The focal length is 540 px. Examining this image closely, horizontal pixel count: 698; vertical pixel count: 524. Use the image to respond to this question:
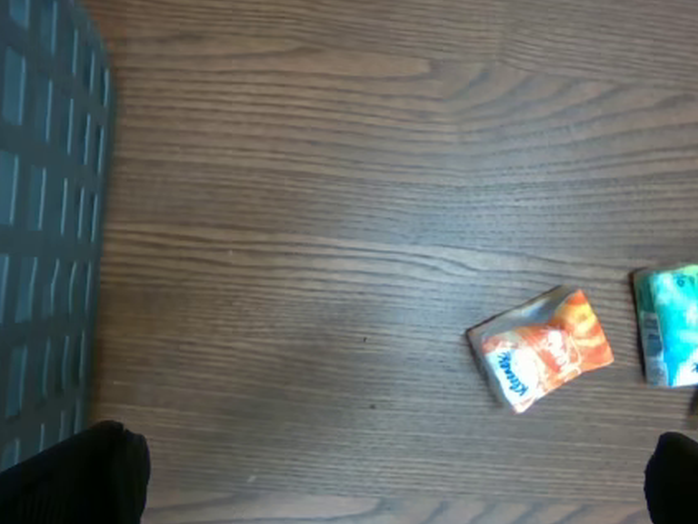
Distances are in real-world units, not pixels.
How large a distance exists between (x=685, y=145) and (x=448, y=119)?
167 mm

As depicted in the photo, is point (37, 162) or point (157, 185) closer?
point (37, 162)

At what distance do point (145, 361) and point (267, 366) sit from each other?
0.242ft

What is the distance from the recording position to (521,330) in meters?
0.31

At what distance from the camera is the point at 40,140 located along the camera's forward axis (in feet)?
0.75

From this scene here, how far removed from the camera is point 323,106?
0.34 m

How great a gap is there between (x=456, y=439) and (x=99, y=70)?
30.0 cm

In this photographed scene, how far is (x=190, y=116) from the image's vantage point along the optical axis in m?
0.34

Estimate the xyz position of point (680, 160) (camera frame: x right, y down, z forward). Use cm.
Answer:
(22.8, -7.0, 34.8)

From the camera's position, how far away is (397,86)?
0.35 m

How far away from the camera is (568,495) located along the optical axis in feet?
1.11

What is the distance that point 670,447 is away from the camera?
84 mm

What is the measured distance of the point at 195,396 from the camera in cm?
33.7

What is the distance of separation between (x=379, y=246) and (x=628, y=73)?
209 mm

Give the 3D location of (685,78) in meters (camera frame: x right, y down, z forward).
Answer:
(0.233, -0.128, 0.351)

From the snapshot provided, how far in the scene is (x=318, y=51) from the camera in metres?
0.35

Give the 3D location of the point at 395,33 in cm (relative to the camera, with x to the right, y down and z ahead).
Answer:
(3.1, -14.9, 34.8)

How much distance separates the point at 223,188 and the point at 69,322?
116 mm

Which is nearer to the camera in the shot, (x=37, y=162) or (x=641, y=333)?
(x=37, y=162)

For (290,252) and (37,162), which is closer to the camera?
(37,162)

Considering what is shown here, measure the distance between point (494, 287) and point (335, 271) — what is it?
0.10 m
